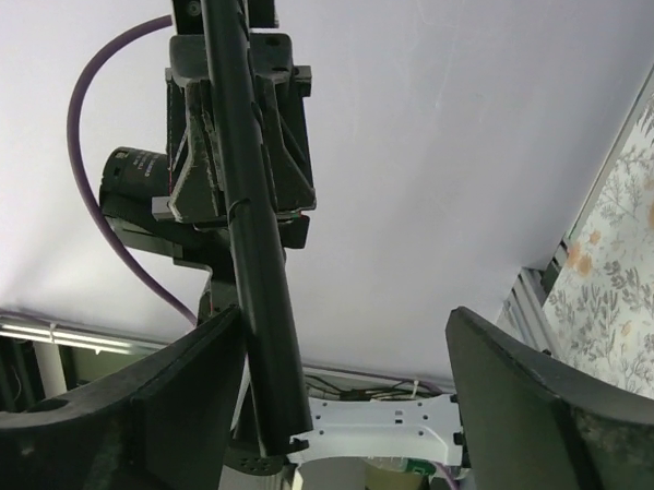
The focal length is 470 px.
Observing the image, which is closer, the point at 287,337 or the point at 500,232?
the point at 287,337

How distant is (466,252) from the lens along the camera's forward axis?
2.495ft

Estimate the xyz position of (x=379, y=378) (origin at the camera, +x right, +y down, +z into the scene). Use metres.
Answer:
(0.104, 0.263, 0.925)

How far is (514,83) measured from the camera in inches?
24.21

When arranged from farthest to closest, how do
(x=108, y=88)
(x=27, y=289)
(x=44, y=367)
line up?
(x=44, y=367) > (x=27, y=289) > (x=108, y=88)

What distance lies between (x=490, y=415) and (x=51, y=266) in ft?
2.972

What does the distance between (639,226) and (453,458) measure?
12.65 inches

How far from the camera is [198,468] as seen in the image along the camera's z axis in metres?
0.100

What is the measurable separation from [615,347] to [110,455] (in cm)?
55.4

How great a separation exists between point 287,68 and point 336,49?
1.341 feet

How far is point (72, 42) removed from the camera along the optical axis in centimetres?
63.8

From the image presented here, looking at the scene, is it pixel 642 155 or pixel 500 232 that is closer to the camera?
pixel 642 155

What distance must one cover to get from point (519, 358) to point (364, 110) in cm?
59.7

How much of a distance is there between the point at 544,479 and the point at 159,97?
0.690 meters

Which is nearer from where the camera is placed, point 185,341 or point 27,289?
point 185,341

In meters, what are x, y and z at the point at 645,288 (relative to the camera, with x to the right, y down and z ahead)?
(0.326, 0.044, 0.462)

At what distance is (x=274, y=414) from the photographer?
0.115 meters

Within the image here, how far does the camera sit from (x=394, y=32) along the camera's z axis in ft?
1.954

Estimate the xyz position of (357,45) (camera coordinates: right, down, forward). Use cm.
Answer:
(4.0, -25.6, 60.8)

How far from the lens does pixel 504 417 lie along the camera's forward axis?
0.091m

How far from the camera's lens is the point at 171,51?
242mm

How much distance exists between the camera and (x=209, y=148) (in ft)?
0.563

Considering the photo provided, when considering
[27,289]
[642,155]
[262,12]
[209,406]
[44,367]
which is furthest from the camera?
[44,367]
